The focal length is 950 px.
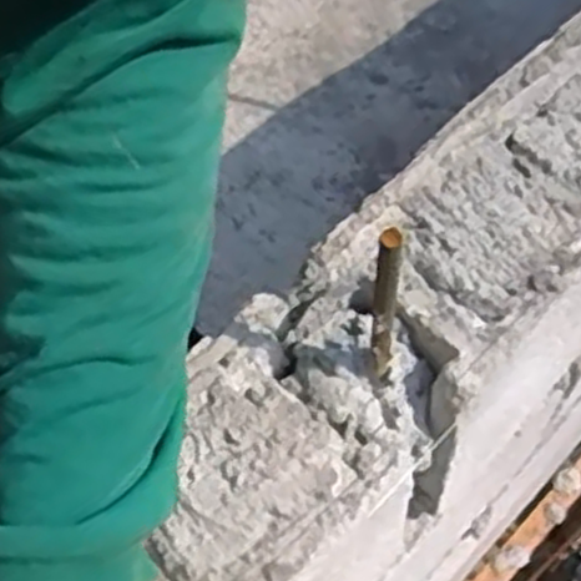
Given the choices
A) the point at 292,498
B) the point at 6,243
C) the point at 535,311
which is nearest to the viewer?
the point at 6,243

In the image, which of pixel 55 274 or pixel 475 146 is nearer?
pixel 55 274

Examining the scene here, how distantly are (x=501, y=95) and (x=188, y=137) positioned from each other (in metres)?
0.351

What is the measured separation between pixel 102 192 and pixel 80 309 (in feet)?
0.128

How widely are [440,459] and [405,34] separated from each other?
1.055 meters

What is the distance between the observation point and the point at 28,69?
29.5 centimetres

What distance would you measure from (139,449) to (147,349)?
3.8 centimetres

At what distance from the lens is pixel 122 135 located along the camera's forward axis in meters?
0.300

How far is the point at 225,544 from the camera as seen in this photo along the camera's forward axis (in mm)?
466

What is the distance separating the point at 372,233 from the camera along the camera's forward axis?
0.552m

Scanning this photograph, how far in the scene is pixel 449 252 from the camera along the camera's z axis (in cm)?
54.6

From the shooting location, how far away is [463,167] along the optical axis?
57.7 cm

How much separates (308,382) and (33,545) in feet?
0.728

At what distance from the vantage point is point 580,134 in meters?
0.590

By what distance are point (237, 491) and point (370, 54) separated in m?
1.091

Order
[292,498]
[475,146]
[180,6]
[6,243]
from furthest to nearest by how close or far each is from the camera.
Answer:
[475,146]
[292,498]
[6,243]
[180,6]

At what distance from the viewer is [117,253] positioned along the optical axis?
310mm

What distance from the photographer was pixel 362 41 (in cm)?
146.4

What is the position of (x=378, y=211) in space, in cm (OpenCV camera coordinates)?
(5.2, -4.6, 55.2)

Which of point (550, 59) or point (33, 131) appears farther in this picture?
point (550, 59)

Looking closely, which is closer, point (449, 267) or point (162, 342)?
point (162, 342)

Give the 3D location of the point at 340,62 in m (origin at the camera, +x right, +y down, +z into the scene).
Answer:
(0.079, -0.348, 1.456)

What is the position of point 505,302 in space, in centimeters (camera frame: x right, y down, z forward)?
(12.2, 0.7, 52.7)
